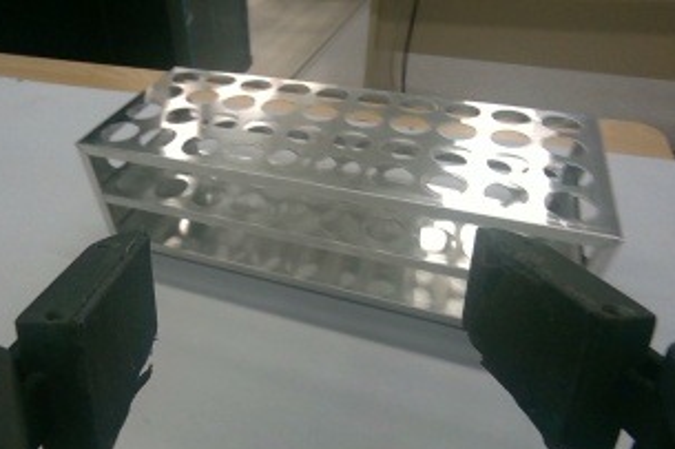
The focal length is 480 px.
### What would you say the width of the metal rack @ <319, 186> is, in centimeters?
That'd be about 11 cm.

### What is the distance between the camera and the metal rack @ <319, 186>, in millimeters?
Close to 207 mm.

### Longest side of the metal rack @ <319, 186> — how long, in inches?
9 in end to end.

